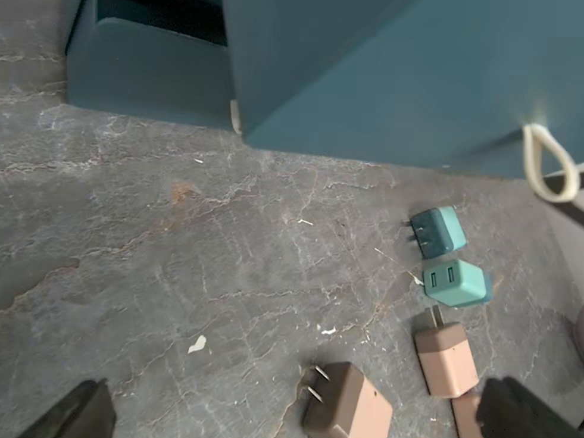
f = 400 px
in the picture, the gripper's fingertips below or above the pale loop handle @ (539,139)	Below.
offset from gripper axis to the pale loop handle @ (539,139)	Right: 3 inches and up: 2 inches.
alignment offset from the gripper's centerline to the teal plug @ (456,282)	Right: 5 inches and down: 6 inches.
